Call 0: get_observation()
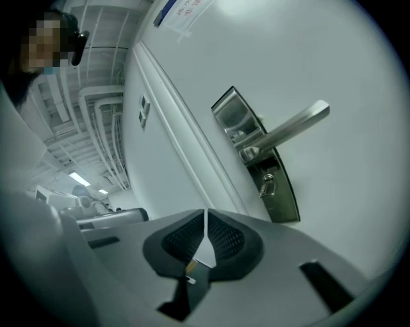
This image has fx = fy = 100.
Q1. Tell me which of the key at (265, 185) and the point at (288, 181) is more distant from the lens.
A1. The key at (265, 185).

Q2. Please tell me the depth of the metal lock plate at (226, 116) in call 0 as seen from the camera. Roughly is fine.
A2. 0.18 m.

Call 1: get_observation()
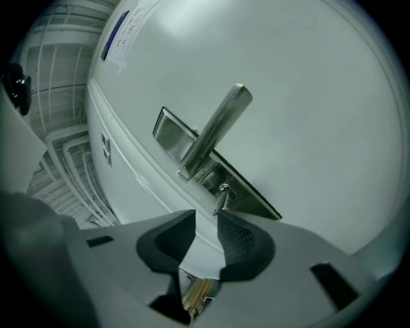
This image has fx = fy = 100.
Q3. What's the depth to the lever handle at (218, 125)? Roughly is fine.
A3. 0.08 m.

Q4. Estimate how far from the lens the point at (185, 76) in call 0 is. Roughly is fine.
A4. 0.22 m.

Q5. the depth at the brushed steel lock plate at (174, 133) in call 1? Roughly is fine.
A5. 0.17 m.

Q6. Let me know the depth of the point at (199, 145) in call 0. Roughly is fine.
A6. 0.27 m.

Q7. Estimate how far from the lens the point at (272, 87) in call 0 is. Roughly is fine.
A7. 0.12 m.

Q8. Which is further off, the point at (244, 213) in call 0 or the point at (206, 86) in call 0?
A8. The point at (244, 213) in call 0.

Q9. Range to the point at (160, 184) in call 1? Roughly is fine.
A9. 0.25 m.

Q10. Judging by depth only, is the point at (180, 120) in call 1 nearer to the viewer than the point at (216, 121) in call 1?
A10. No.

